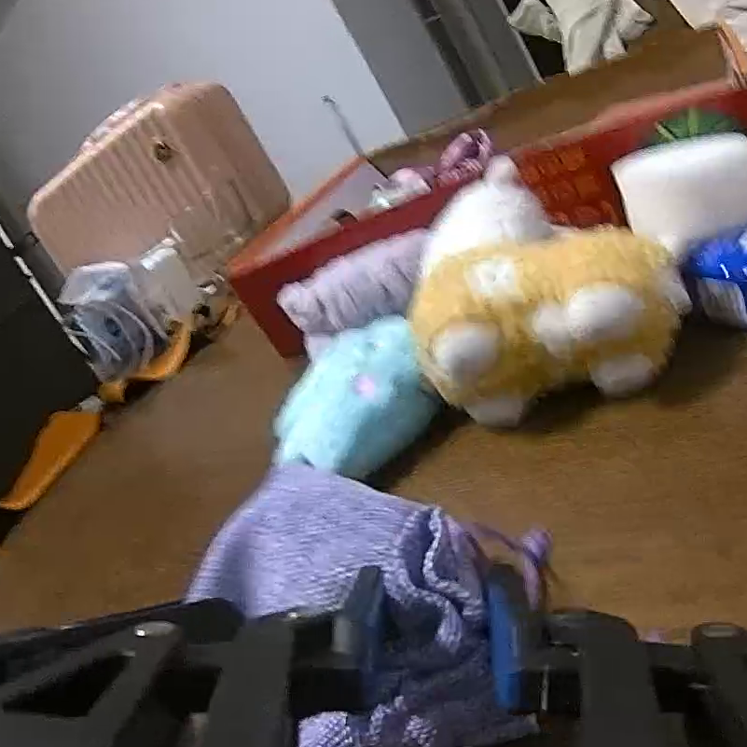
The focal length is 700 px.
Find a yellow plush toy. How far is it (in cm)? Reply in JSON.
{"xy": [529, 312], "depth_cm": 23.2}
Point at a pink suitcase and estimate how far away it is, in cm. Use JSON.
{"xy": [177, 160], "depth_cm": 71.1}
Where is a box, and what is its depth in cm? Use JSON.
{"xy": [575, 157], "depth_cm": 30.1}
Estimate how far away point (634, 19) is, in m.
1.023
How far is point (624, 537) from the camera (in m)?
0.191
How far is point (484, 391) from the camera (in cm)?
25.1
